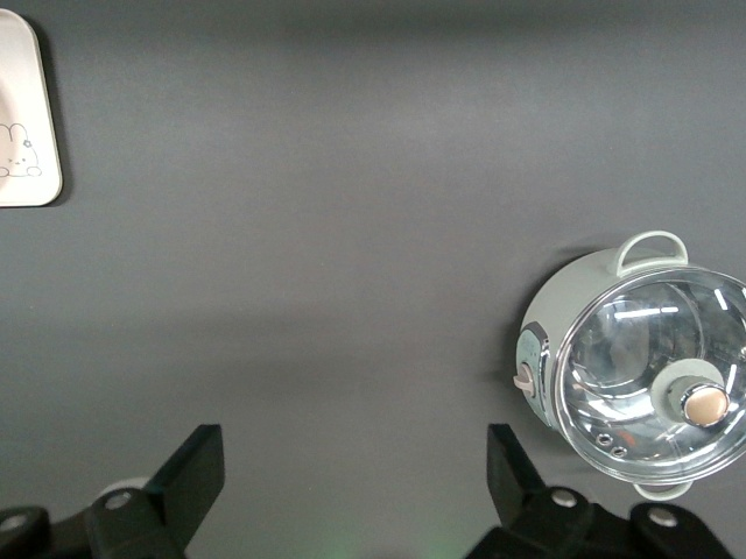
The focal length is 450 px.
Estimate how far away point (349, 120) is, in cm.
54.5
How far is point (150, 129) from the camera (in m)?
0.549
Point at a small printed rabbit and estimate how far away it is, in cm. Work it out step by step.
Pixel: (19, 162)
Endpoints: (20, 125), (20, 176)
Size in pixels = 176 - 125 = 51 px
True size ~ 6.1 cm
Distance = focal length * true size / size in pixels = 450 * 6.1 / 51 = 53.8 cm
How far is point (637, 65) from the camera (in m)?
0.530
